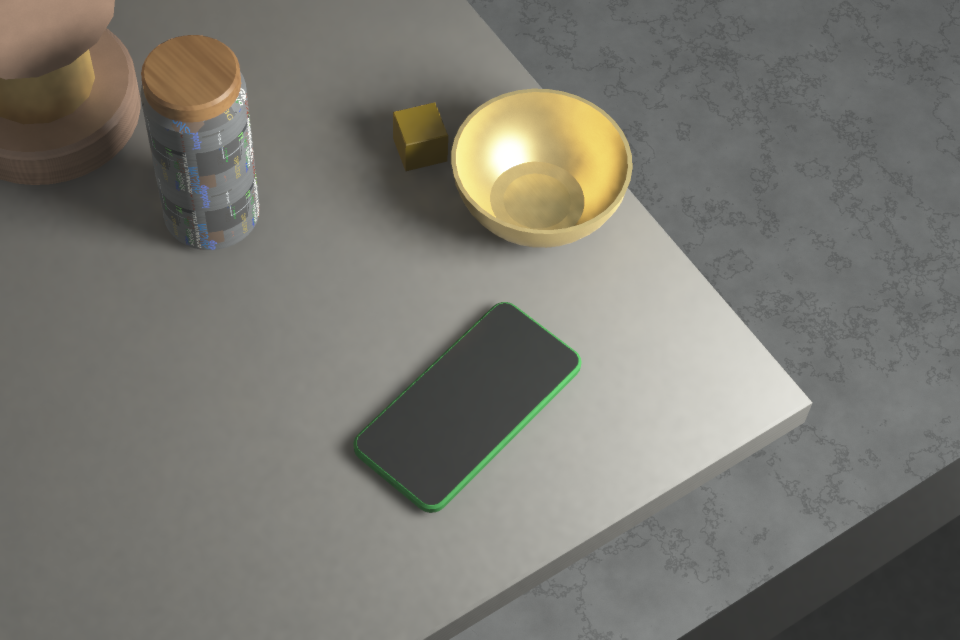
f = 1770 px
- Tell me how far into the scene pixel (192, 176) sits, measured from the camera. A rough figure will do. Answer in a sentence.
- Pixel (192, 176) has a depth from the camera of 43 in.
- how far away is the jar located at (200, 141) from the camera in this shot
A rough figure will do. Answer in a sentence.
- The jar located at (200, 141) lies at roughly 42 in from the camera.
- How far from the camera would you say the block located at (420, 136) is? A rough figure will do. Answer in a sentence.
- Along the camera's viewing axis, the block located at (420, 136) is 47 in out.
- Find the real distance, not the image one, between pixel (902, 296) and the bowl located at (541, 166). A rough figure will do. Answer in a sentence.
- The distance of pixel (902, 296) from the bowl located at (541, 166) is about 41 in.
